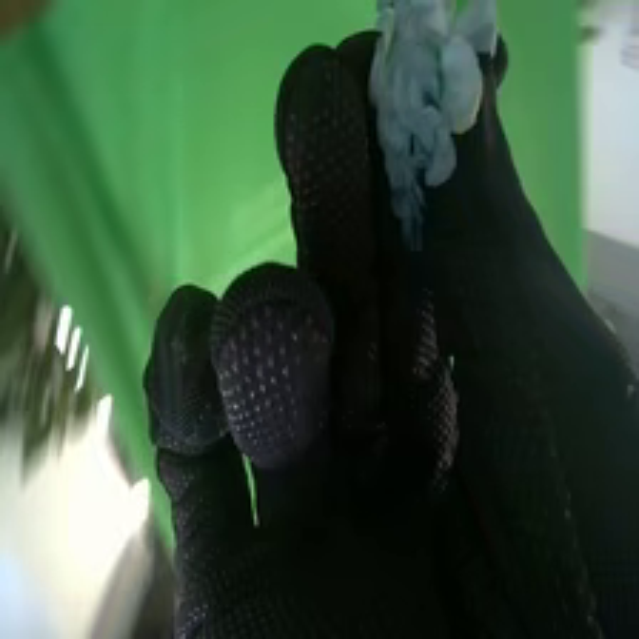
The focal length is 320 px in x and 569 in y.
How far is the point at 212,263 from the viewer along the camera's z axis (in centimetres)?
117.8

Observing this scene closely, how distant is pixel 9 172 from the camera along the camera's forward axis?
1.003 meters

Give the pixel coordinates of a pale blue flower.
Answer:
(426, 87)
